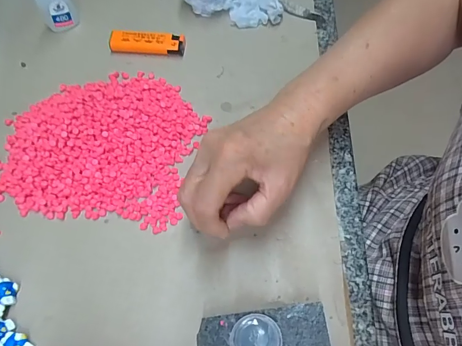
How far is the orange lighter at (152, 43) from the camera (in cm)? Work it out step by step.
Edge pixels: (108, 41), (185, 46)
Actual size: about 8.6 cm
Apparent size = sqrt((185 - 108)^2 + (46 - 41)^2) = 77 px
Focal length: about 350 px
Depth = focal length * actual size / apparent size = 350 * 8.6 / 77 = 39.1 cm
